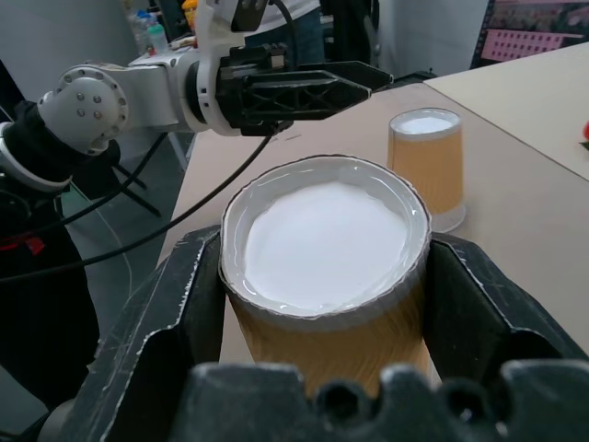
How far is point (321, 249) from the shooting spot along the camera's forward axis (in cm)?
9.0

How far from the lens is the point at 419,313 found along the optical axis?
85 millimetres

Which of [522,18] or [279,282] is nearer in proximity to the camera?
[279,282]

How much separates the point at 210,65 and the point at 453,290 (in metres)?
0.218

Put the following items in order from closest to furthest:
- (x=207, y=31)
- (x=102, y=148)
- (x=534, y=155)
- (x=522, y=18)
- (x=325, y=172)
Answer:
(x=325, y=172) → (x=207, y=31) → (x=102, y=148) → (x=534, y=155) → (x=522, y=18)

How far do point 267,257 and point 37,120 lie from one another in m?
0.262

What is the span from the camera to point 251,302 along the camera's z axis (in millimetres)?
77

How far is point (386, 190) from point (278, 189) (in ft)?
0.101

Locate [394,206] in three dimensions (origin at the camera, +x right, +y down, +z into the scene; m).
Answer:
(0.027, -0.003, 0.094)

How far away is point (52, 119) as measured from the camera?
0.261 metres

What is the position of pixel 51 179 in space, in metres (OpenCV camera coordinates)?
(-0.190, -0.032, 0.288)

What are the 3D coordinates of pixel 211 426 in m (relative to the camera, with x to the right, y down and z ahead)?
(-0.010, 0.027, 0.048)

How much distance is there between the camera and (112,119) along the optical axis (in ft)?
0.844

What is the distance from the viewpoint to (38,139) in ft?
0.875

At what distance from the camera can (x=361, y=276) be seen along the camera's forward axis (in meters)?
0.081

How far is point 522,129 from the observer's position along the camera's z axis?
417 mm

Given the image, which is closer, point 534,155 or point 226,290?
point 226,290

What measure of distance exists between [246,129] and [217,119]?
22 millimetres

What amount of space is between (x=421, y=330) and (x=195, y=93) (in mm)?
225

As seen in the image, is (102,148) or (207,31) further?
(102,148)

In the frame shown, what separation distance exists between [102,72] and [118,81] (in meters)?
0.012

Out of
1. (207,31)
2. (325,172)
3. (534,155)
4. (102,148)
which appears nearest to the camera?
(325,172)

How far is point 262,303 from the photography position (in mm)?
77
